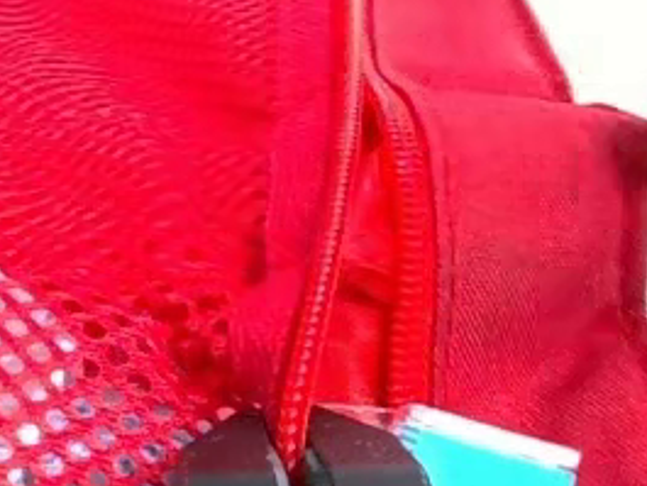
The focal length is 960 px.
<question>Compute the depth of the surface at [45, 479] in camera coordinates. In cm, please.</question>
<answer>It's 8.9 cm away.</answer>
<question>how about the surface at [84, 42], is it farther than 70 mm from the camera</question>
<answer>yes</answer>
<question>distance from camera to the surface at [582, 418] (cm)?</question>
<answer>About 12.4 cm.</answer>
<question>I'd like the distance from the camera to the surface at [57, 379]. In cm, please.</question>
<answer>Looks like 9.8 cm.</answer>
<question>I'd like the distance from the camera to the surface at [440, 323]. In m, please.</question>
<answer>Roughly 0.121 m from the viewpoint.</answer>
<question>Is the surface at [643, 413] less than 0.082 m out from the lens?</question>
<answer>no</answer>
